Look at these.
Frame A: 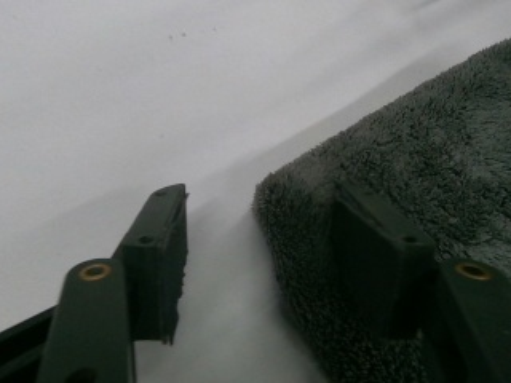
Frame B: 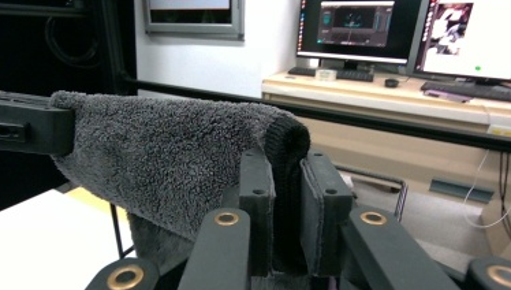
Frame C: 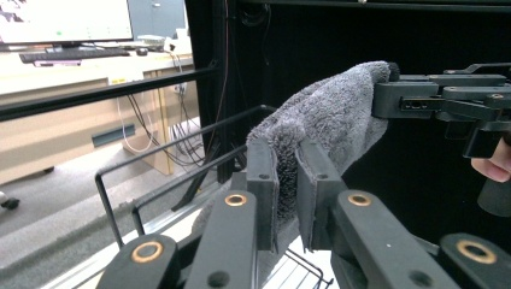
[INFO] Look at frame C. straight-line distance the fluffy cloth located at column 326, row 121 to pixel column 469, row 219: 117.9 cm
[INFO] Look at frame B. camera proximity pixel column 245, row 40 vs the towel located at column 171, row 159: the towel located at column 171, row 159
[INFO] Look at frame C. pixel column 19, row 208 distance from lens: 137.0 cm
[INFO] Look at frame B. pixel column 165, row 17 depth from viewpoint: 161.1 cm
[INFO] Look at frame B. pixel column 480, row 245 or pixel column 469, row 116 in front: pixel column 469, row 116
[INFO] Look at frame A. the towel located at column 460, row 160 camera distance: 10.8 cm
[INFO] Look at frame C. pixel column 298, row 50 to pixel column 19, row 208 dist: 163.6 cm
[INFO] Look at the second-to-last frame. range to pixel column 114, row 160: 15.0 cm
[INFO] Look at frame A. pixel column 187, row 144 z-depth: 13.0 cm
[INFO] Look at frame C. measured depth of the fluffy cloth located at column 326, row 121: 12.3 cm
